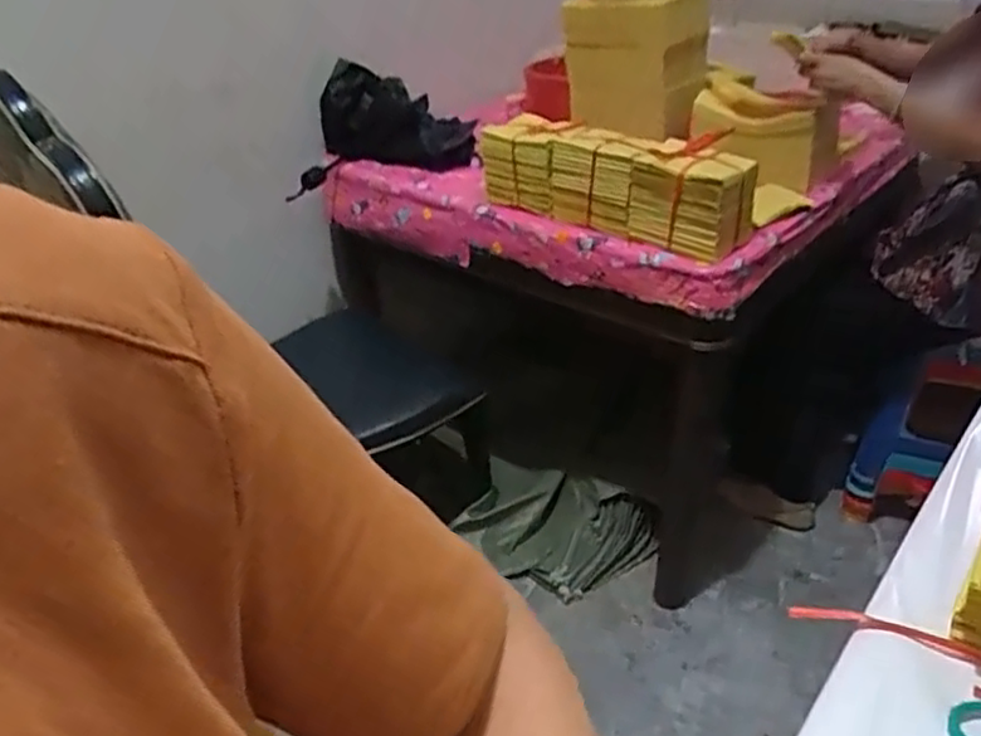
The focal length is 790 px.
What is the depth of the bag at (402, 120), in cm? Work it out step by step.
Edge pixels: (319, 101), (473, 155)
True span ≈ 34.2 cm
Span in the image = sqrt((473 - 319)^2 + (155 - 101)^2) = 163 px
Distance from the camera = focal length * true span / span in the image = 790 * 34.2 / 163 = 165.8 cm
